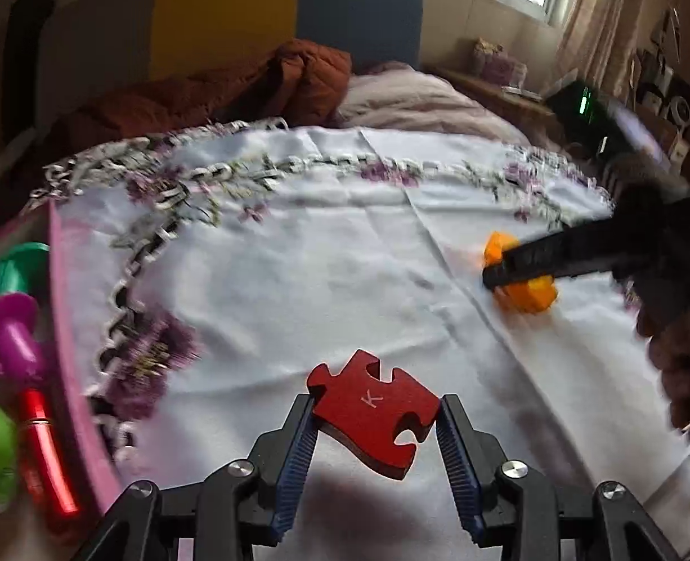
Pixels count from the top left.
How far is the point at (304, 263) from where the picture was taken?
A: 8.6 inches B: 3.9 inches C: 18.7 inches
A
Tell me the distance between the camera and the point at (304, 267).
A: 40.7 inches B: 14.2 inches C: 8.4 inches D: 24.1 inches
C
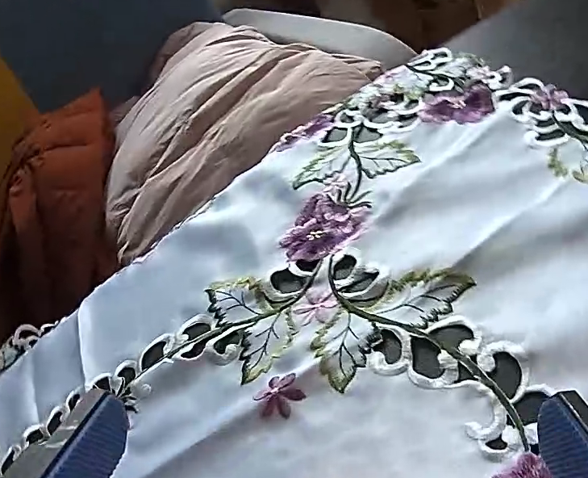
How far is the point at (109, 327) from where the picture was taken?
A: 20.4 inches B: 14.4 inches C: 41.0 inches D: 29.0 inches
B
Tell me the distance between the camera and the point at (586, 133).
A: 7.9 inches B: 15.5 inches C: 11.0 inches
C
